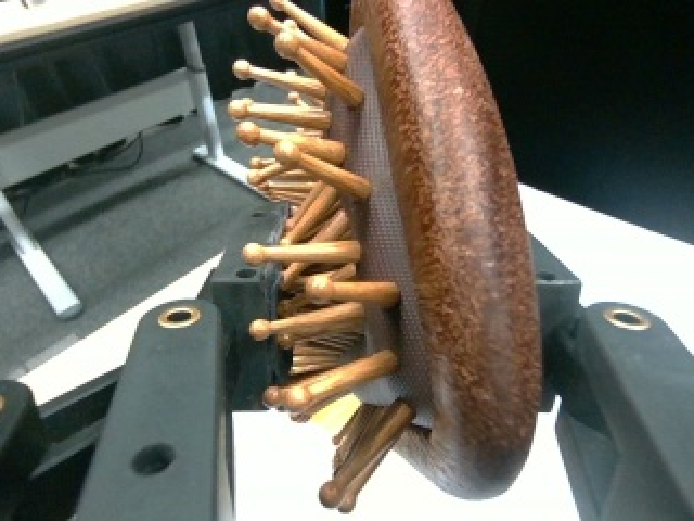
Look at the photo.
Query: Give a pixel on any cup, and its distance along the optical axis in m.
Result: No cup in view, so I can't say.
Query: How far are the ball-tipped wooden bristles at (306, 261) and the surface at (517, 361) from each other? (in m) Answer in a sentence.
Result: The direct distance between the ball-tipped wooden bristles at (306, 261) and the surface at (517, 361) works out to 0.040 m.
